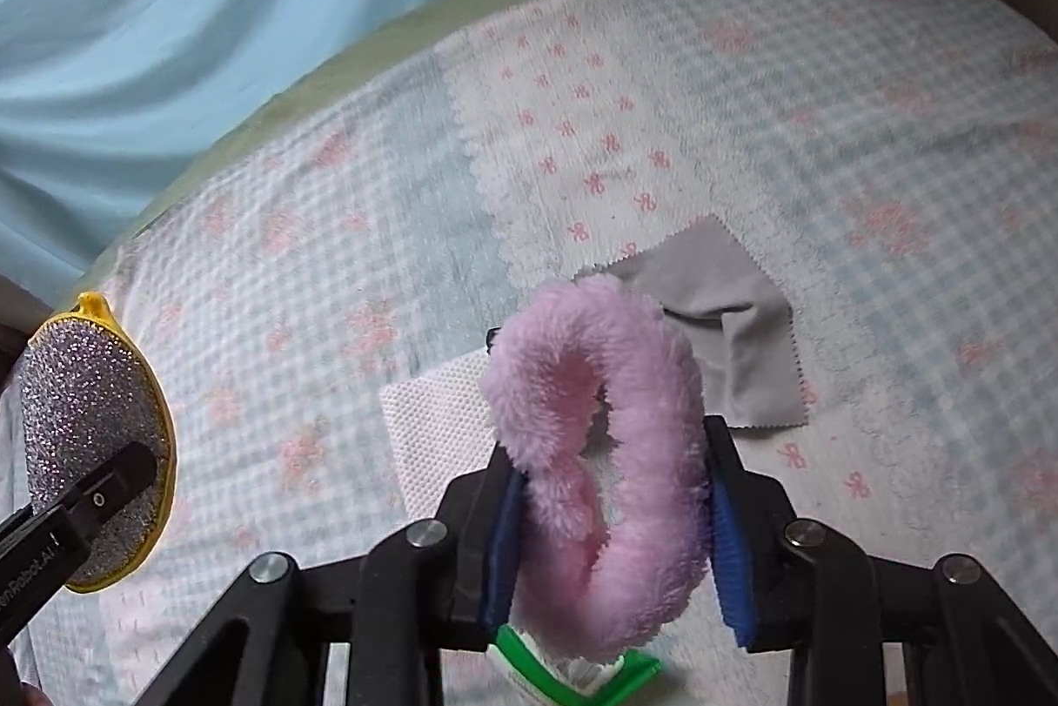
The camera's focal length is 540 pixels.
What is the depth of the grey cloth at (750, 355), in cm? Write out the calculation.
Actual span ~ 13.2 cm
Opposite edges: (650, 249), (806, 415)
Apparent span = sqrt((806 - 650)**2 + (415 - 249)**2) = 228 px
Depth = focal length * actual span / apparent span = 540 * 13.2 / 228 = 31.3 cm
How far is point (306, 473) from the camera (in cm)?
30.9
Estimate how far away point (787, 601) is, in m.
0.064
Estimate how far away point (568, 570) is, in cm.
9.3
